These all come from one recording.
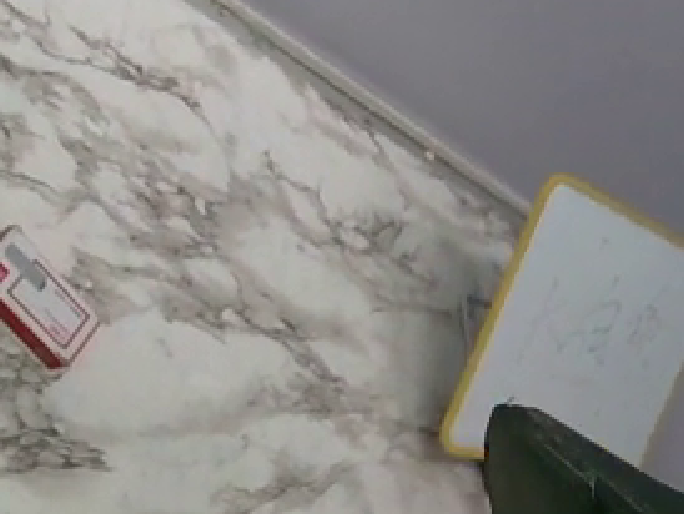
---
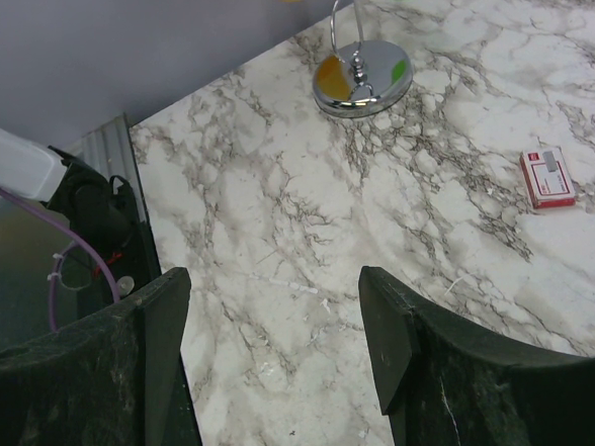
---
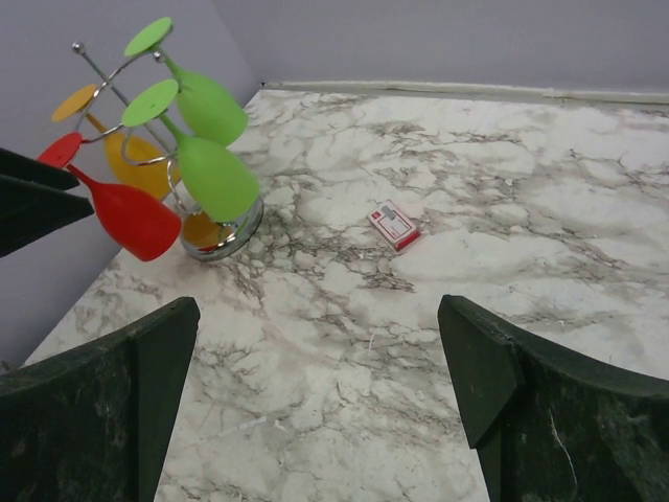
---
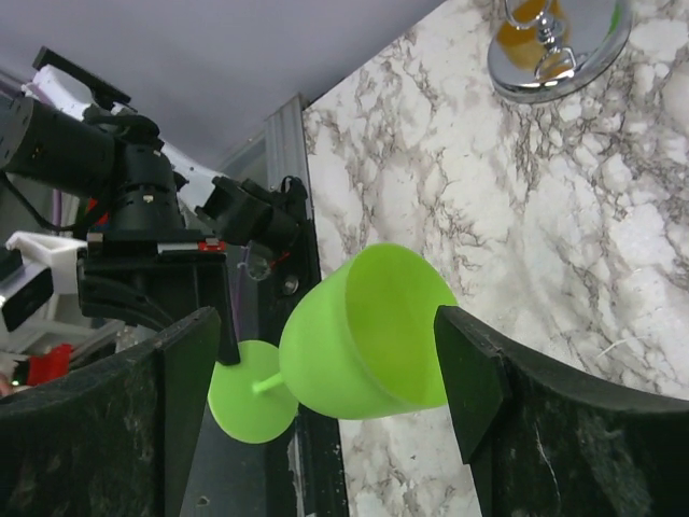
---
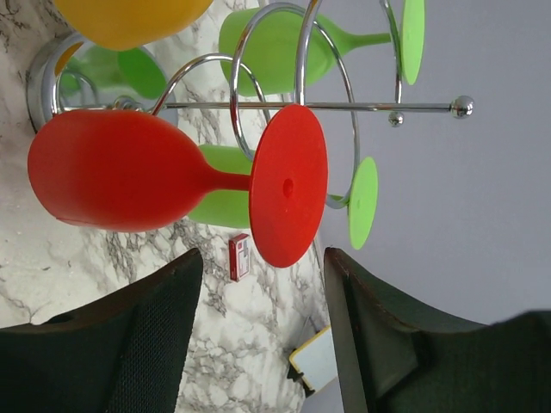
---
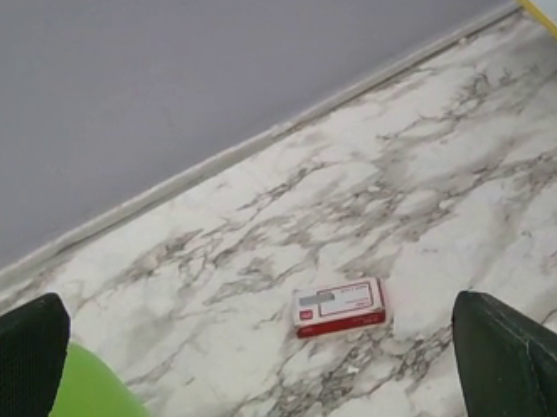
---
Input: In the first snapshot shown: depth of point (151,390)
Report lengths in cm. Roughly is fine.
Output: About 55cm
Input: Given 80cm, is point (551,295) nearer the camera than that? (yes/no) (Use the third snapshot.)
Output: Yes
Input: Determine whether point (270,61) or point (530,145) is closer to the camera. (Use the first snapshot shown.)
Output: Point (270,61)
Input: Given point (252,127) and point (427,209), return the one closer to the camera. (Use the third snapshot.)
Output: Point (427,209)
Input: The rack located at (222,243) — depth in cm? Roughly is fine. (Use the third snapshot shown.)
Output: About 62cm
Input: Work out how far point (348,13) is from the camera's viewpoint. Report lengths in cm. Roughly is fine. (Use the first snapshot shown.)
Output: About 74cm
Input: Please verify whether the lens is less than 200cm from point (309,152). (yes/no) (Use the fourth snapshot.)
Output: Yes
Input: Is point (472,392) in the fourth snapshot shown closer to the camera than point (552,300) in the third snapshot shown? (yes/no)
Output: Yes
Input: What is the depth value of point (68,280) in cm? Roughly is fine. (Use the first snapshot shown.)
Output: About 53cm
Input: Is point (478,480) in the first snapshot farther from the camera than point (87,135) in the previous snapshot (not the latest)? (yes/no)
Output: Yes
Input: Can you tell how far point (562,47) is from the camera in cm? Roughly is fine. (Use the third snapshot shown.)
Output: About 53cm
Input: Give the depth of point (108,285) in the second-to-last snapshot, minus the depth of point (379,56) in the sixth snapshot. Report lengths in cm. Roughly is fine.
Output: -44cm
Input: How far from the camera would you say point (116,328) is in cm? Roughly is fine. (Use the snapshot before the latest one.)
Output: About 7cm
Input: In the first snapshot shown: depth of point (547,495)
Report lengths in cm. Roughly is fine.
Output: About 12cm
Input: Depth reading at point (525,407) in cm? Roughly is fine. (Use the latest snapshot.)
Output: About 10cm
